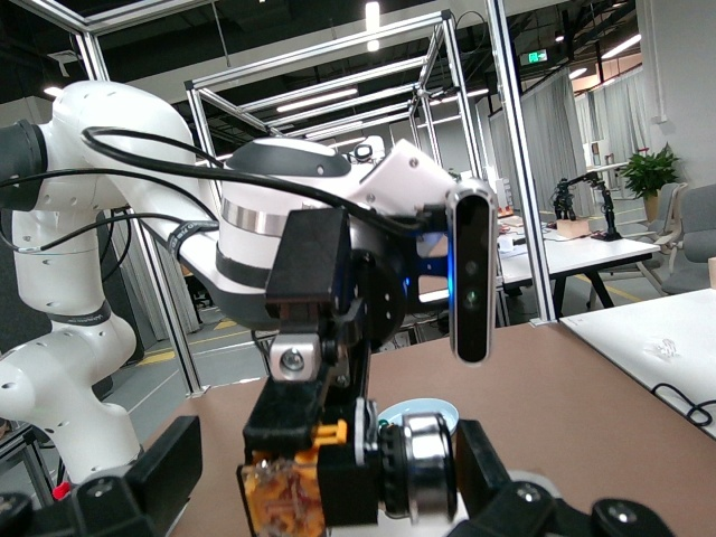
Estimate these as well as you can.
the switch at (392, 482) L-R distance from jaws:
2 centimeters to the right
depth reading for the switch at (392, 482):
14 centimeters
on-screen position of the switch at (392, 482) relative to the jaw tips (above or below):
below
